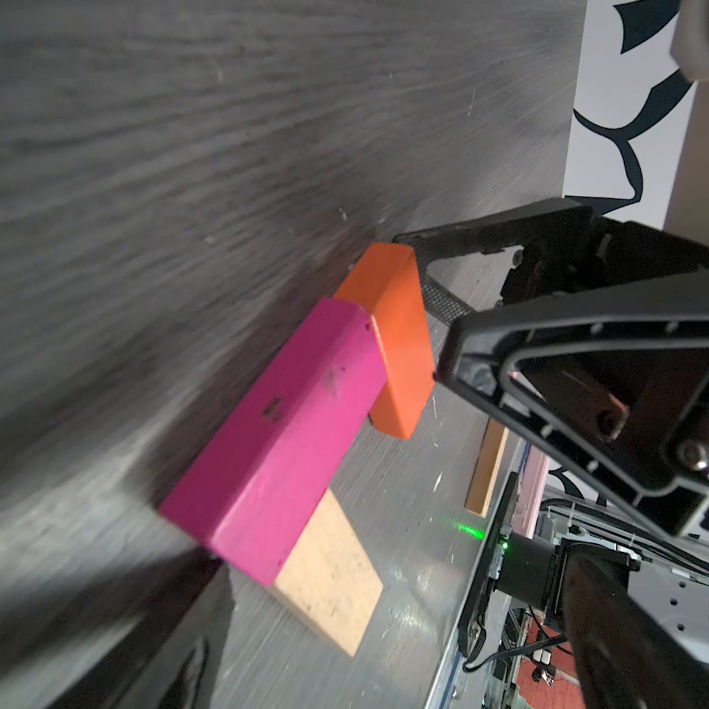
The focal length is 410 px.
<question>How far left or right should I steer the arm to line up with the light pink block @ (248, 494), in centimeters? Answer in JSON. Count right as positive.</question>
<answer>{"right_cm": -2.6}</answer>
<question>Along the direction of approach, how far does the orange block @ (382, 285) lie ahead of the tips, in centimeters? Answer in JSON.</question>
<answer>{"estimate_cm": 4.4}</answer>
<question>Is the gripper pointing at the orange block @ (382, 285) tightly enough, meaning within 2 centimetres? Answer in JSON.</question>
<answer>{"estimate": false}</answer>
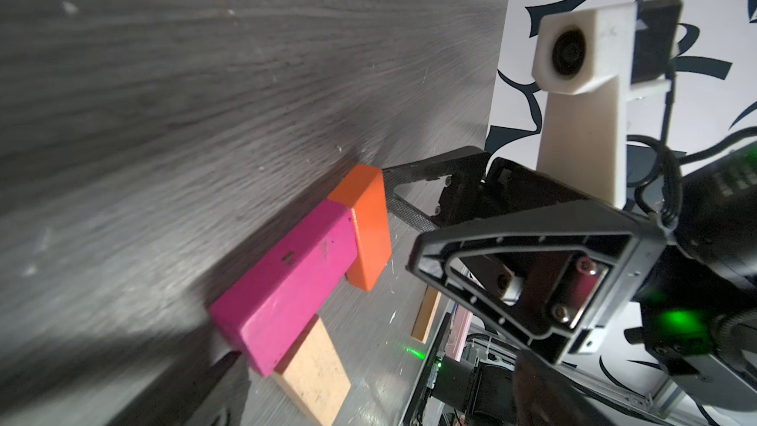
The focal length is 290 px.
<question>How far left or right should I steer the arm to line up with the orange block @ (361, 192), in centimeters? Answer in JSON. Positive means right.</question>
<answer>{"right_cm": -0.5}</answer>
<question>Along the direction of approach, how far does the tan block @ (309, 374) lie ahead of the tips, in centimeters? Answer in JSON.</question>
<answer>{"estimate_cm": 1.8}</answer>
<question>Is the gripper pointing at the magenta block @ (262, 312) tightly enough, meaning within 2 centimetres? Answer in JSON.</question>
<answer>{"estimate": false}</answer>
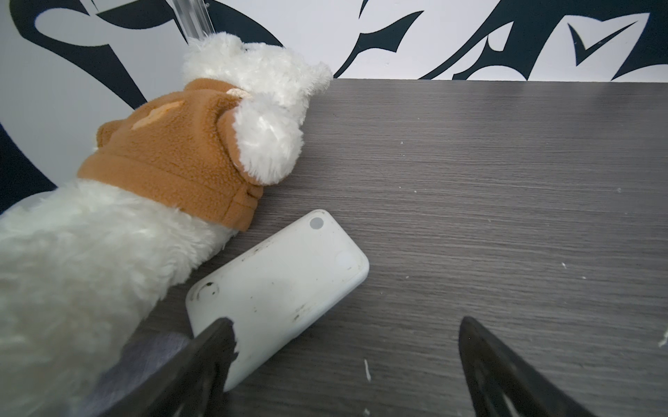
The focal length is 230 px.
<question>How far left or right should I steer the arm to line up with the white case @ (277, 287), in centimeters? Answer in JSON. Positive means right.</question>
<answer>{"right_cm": -4.0}</answer>
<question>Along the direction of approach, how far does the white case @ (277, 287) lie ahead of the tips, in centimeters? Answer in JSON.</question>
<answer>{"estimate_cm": 4.6}</answer>
